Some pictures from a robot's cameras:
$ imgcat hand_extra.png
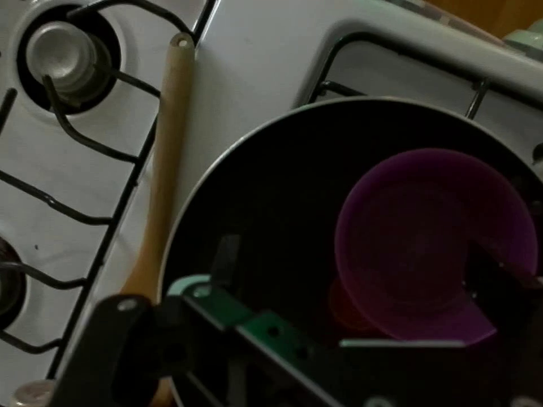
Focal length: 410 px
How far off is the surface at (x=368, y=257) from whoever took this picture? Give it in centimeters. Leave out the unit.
29.2
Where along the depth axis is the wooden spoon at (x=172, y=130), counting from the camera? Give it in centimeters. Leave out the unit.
33.5
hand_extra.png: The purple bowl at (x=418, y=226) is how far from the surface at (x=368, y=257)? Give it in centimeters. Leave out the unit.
4.0
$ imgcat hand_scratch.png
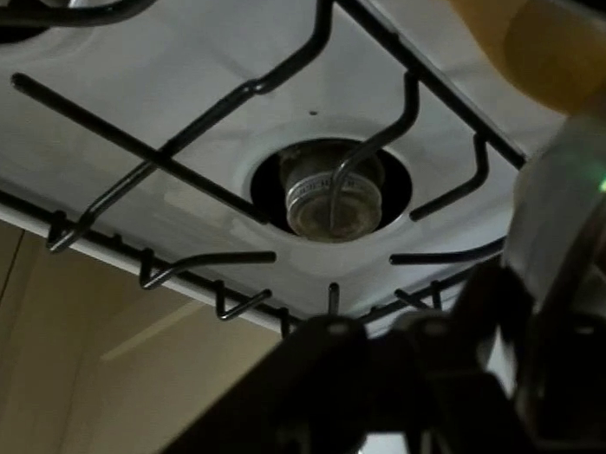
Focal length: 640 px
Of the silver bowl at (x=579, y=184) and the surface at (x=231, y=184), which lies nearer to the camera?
silver bowl at (x=579, y=184)
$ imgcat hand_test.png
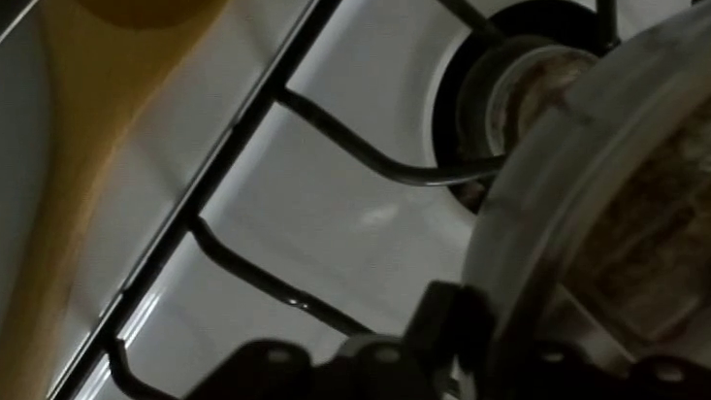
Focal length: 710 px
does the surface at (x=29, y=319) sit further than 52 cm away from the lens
No
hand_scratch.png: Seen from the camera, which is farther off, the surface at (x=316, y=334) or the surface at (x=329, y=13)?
surface at (x=329, y=13)
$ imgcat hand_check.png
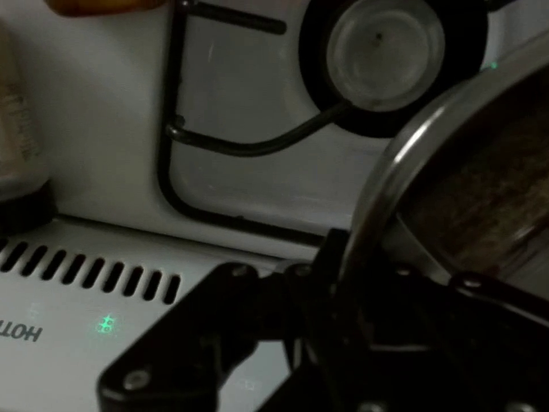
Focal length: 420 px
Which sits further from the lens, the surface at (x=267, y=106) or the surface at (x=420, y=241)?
surface at (x=267, y=106)
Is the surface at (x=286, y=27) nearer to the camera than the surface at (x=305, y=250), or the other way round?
surface at (x=286, y=27)
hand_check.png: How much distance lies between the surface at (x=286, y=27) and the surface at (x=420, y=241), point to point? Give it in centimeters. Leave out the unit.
13.4
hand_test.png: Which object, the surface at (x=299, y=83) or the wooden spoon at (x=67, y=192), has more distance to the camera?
surface at (x=299, y=83)
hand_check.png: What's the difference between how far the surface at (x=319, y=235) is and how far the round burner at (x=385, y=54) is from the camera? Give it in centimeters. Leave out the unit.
3.6
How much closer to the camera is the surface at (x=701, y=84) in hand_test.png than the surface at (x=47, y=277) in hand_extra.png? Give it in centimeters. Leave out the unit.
25.3
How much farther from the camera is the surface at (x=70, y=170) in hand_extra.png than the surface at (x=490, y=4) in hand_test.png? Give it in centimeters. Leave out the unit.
8.3
